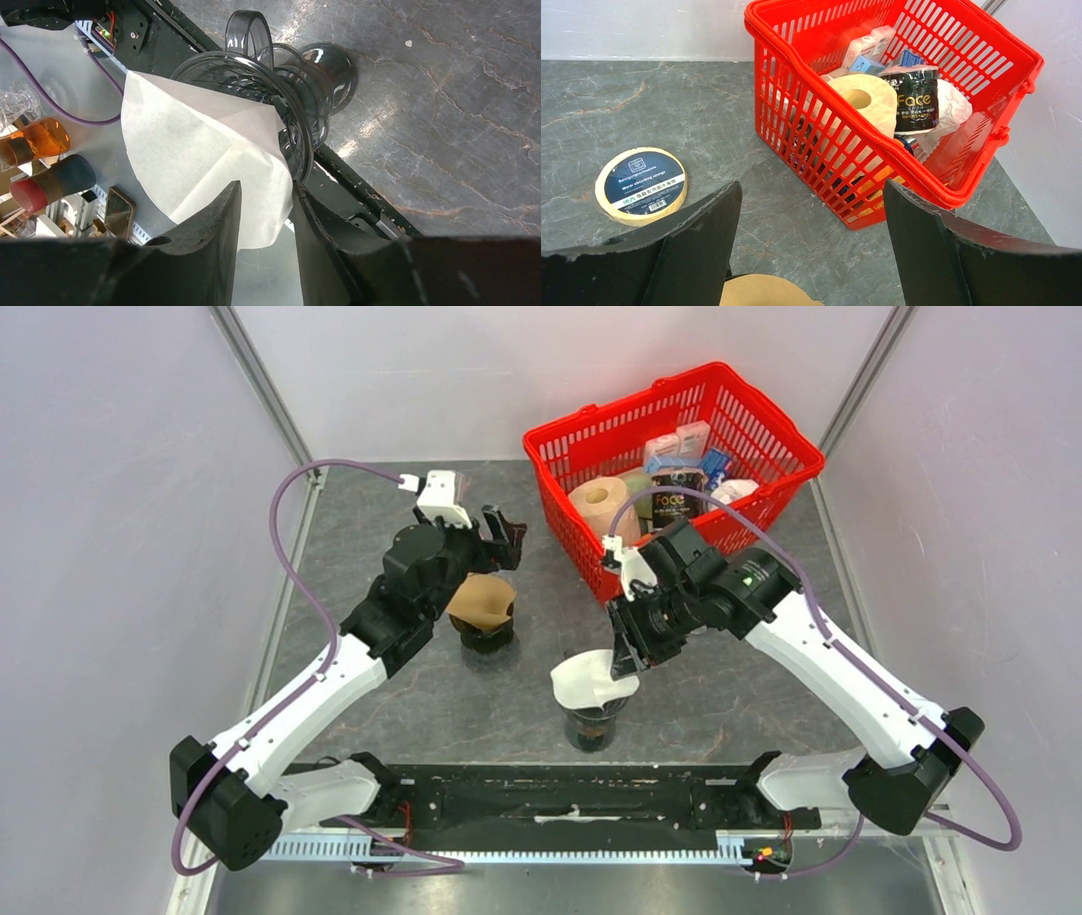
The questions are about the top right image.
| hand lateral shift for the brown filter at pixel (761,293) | 0.041m to the left |
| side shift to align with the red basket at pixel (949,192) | 0.126m to the right |
